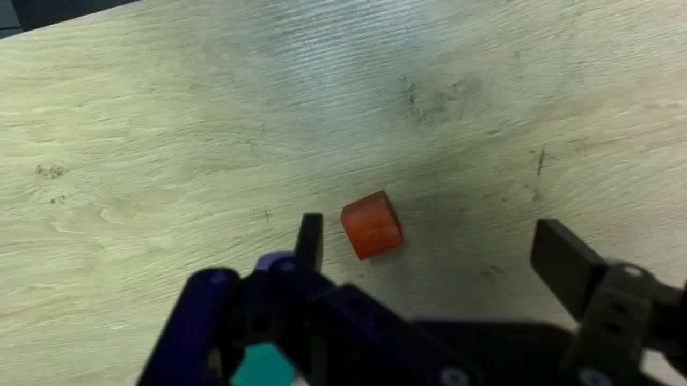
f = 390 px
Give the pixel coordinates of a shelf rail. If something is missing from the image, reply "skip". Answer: skip
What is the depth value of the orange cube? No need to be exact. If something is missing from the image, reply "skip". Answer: Approximately 303mm
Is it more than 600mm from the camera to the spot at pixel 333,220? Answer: No
